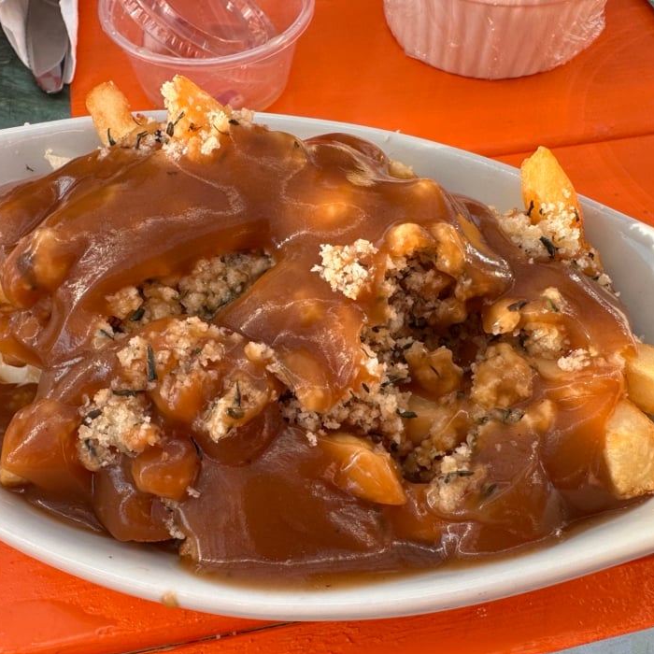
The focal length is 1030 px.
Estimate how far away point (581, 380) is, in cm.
24.6
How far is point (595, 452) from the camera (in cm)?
24.4
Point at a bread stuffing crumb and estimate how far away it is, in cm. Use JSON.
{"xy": [346, 267], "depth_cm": 23.7}
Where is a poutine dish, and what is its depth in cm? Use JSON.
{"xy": [296, 352], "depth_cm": 23.7}
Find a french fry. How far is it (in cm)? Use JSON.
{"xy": [554, 201], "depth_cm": 27.6}
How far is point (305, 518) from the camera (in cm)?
23.9
